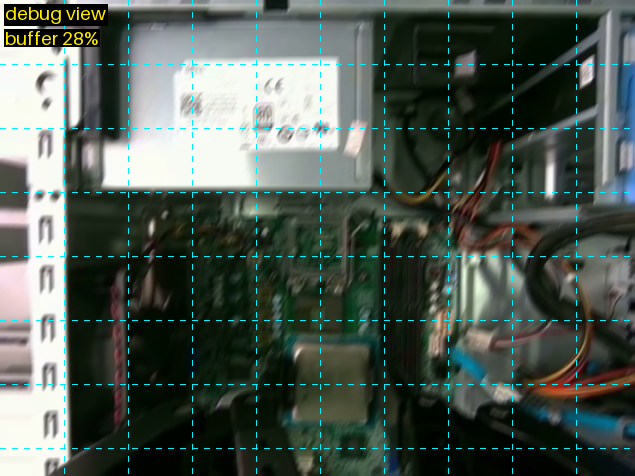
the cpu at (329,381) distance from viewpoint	156 mm
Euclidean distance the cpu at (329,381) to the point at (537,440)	80 mm
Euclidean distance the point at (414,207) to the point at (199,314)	198 mm
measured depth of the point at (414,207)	319 mm
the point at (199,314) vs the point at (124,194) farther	the point at (199,314)
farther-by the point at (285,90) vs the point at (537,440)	95 mm
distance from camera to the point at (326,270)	327 mm
